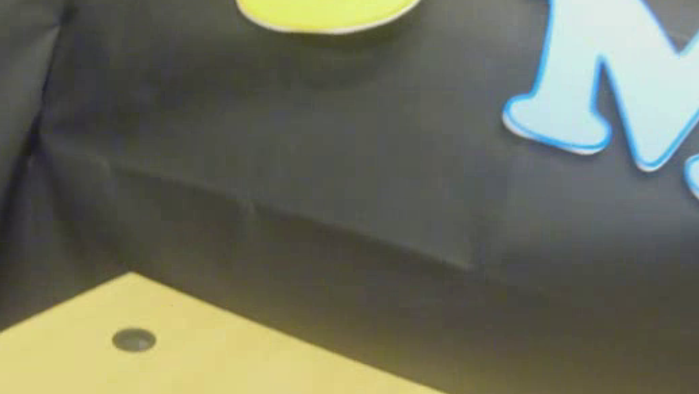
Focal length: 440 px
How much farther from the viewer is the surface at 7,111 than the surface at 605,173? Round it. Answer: 0.22 m
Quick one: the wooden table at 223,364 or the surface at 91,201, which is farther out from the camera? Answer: The surface at 91,201
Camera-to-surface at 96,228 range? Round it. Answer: 0.61 m
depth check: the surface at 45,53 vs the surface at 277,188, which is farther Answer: The surface at 45,53
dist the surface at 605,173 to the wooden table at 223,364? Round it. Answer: 0.48 m
